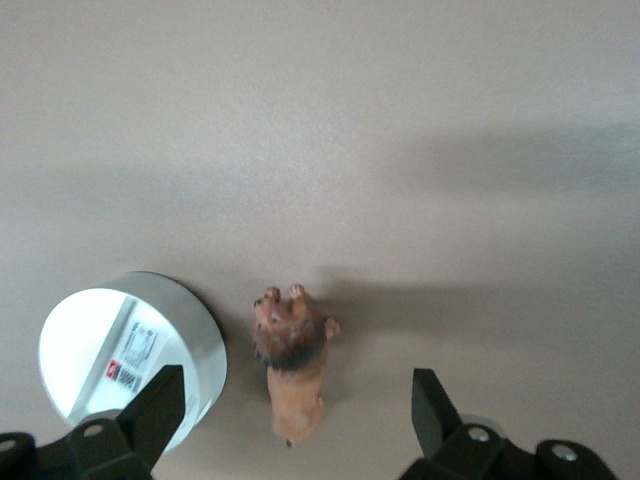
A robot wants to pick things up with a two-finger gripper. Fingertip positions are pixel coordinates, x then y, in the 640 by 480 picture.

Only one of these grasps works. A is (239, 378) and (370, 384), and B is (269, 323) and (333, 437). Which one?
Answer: A

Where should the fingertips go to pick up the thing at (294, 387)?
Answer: [[241, 390], [370, 325]]

